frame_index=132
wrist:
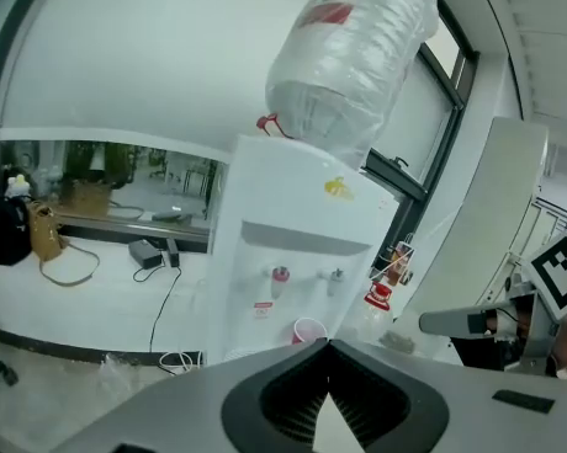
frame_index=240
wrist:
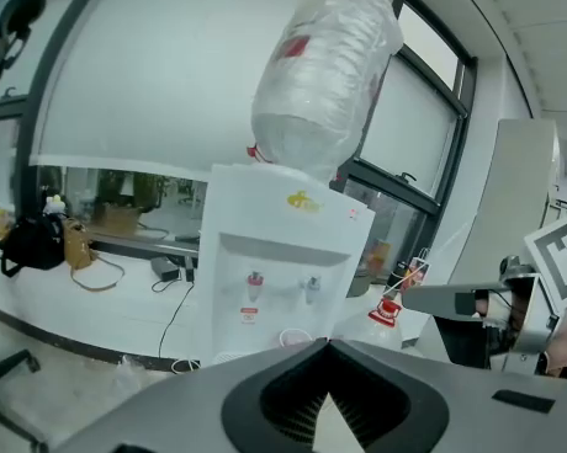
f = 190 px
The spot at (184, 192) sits 0.921 metres from the camera.
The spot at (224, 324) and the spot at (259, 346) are 0.104 metres apart.
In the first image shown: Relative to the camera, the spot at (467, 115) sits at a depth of 0.914 metres.
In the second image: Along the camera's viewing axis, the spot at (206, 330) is 0.314 metres out.
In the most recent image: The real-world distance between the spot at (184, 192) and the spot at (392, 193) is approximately 1.144 metres.
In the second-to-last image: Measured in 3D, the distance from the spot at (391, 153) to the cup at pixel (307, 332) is 1.099 metres.
